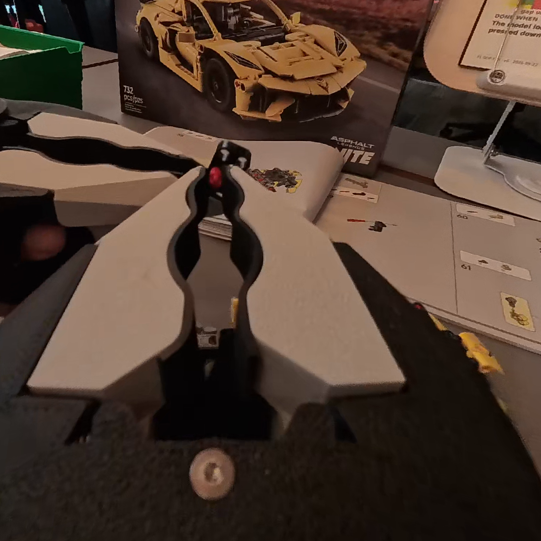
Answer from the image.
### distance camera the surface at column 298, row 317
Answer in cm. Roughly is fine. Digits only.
8

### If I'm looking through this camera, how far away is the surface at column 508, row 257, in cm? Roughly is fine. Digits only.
38

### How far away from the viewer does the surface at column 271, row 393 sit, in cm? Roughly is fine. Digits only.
8

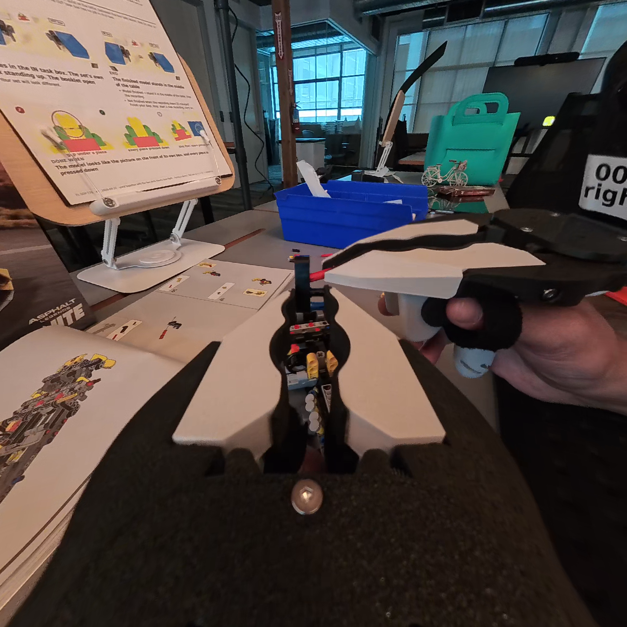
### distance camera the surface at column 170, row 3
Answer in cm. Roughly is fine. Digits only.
340

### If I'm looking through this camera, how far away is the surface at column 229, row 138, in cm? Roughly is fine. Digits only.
458

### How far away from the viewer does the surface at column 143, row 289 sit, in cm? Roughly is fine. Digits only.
42

